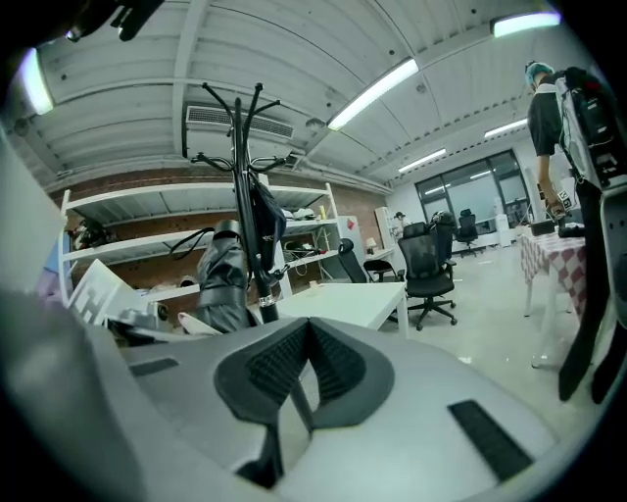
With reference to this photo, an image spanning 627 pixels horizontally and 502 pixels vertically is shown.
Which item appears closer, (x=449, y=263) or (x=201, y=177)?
(x=449, y=263)

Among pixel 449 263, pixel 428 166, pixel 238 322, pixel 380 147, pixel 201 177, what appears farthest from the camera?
pixel 428 166

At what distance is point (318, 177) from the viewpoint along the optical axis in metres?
2.793

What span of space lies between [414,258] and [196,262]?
268.4 cm

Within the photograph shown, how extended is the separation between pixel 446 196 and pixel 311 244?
4642 millimetres

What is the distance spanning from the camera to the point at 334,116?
1.375m

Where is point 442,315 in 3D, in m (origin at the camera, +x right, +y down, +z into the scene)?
(1.517, 0.789, 1.301)

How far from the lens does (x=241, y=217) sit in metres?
0.380

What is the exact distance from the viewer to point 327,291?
1128mm

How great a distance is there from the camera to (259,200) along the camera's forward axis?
41.6cm

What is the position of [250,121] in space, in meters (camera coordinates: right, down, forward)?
(-0.169, -0.348, 0.317)

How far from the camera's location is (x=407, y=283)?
5.334ft

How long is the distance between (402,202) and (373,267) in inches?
153.35

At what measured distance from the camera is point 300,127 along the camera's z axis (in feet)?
6.259

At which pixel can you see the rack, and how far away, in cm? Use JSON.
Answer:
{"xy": [242, 196], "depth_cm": 37.8}

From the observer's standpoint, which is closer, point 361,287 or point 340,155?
point 361,287

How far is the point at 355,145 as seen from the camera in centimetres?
255.4

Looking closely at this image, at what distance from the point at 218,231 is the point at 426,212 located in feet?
18.585

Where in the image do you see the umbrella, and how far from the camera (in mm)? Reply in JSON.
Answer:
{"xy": [223, 284], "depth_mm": 136}
